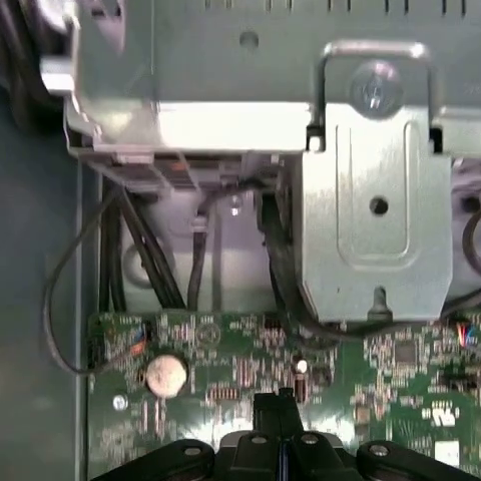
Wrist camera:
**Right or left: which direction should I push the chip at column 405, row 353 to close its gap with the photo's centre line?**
Left.

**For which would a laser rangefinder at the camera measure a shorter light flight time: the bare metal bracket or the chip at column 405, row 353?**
The bare metal bracket.

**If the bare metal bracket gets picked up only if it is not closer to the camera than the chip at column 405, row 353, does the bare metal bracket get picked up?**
No.

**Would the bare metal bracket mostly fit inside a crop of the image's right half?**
Yes.

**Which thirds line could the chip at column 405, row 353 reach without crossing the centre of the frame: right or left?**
Right.

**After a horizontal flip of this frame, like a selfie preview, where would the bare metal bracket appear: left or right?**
Left.

